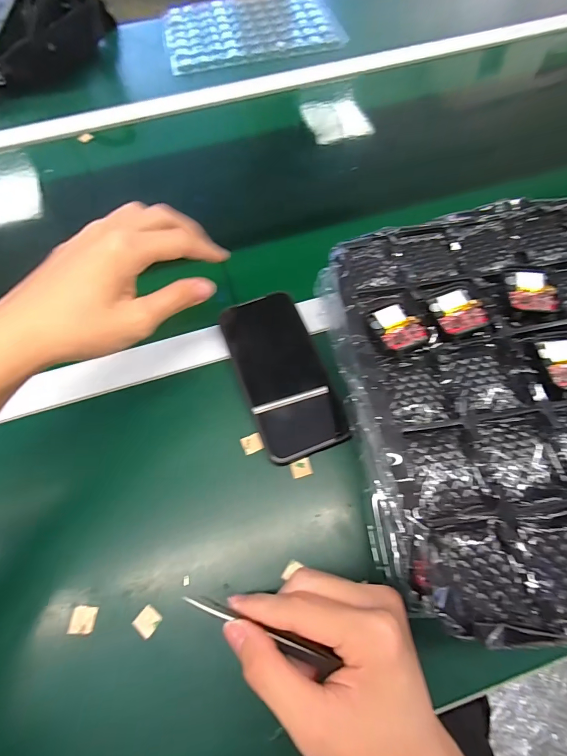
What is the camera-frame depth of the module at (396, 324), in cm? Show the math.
Opposite edges: (371, 314), (428, 340)
Actual size across the line of sight ≈ 4.6 cm
Size in pixels = sqrt((428 - 371)^2 + (340 - 314)^2) = 63 px
Focal length ≈ 360 px
Depth = focal length * actual size / size in pixels = 360 * 4.6 / 63 = 26.3 cm
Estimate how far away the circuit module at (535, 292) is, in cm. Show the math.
Opposite edges: (507, 292), (557, 293)
Actual size across the line of sight ≈ 3.7 cm
Size in pixels = sqrt((557 - 507)^2 + (293 - 292)^2) = 50 px
Depth = focal length * actual size / size in pixels = 360 * 3.7 / 50 = 26.6 cm
